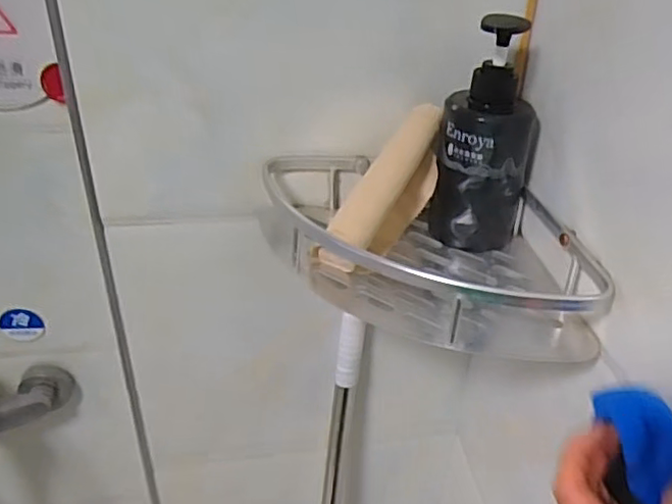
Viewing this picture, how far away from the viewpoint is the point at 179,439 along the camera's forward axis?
672mm

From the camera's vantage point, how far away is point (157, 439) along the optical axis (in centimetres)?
66.2

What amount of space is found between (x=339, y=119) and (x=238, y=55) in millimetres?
90

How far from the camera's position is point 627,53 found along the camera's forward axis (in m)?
0.361

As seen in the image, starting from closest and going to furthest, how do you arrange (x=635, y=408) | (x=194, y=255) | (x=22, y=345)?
(x=635, y=408) → (x=194, y=255) → (x=22, y=345)

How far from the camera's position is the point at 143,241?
0.546m

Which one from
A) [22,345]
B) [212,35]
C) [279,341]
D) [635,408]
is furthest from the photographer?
[22,345]

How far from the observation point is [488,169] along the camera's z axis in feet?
1.500

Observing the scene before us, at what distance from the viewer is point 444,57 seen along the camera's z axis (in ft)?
1.588

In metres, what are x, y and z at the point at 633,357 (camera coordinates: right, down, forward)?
(0.181, 0.064, 0.360)

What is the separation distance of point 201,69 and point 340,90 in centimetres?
10.5

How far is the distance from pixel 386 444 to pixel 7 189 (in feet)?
1.664

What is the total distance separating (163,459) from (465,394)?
328 millimetres

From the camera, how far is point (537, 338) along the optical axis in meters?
0.474

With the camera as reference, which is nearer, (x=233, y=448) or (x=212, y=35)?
(x=212, y=35)

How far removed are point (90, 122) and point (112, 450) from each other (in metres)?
0.622

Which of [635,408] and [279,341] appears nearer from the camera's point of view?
[635,408]

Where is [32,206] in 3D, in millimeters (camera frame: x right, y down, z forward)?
(-334, -50, 741)

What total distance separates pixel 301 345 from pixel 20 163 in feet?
1.176

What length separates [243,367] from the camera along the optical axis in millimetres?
651

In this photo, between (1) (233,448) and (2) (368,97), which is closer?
(2) (368,97)

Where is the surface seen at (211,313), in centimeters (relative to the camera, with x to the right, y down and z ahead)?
(-11.5, 5.9, 60.8)

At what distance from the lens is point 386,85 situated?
497mm
